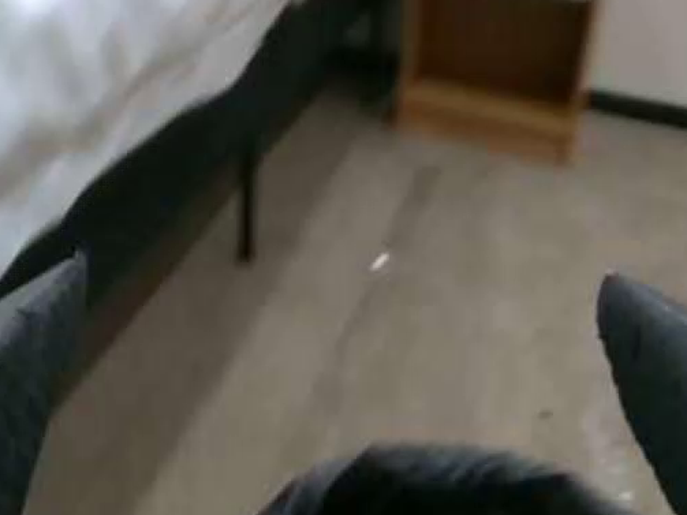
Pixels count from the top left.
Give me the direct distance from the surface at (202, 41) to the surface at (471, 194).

approximately 86.4 cm

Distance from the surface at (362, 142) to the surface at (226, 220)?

approximately 43.0 cm

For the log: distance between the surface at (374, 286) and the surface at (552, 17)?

approximately 82.6 cm

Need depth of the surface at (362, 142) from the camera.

approximately 148.0 cm

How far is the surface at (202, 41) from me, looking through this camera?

approximately 57.0 cm

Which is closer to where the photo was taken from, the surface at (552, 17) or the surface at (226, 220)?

the surface at (226, 220)

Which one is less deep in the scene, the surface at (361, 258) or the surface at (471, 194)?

the surface at (361, 258)

